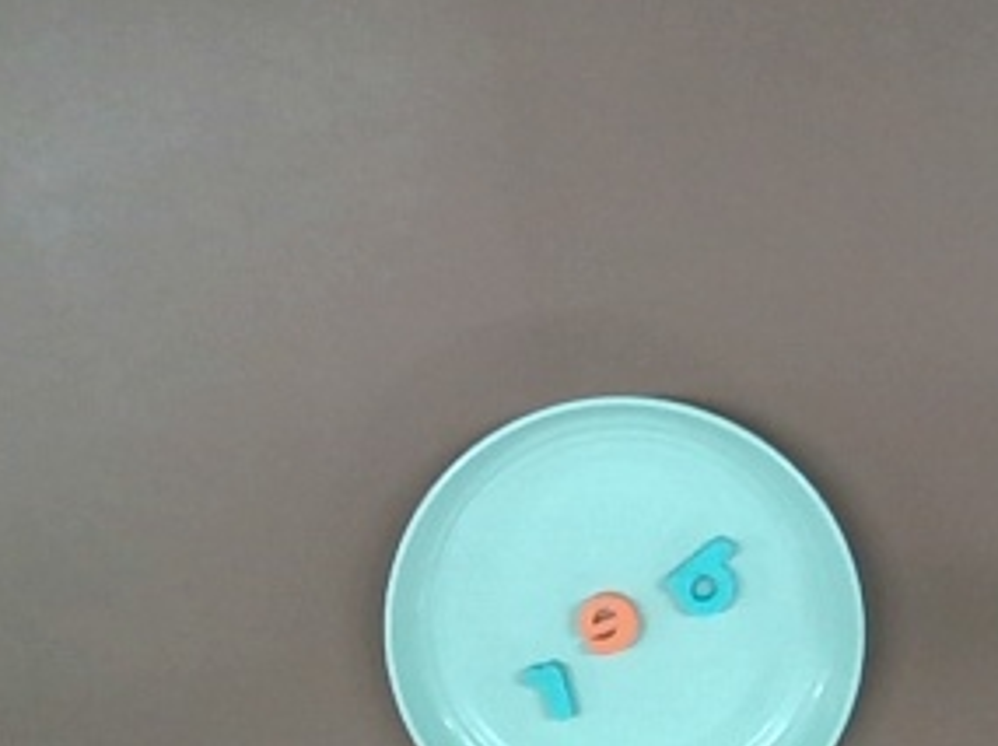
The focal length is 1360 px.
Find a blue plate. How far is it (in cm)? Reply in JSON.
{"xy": [625, 597], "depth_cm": 57.7}
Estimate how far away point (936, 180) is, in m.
0.558
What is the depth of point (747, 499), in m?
0.569
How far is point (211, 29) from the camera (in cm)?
56.6
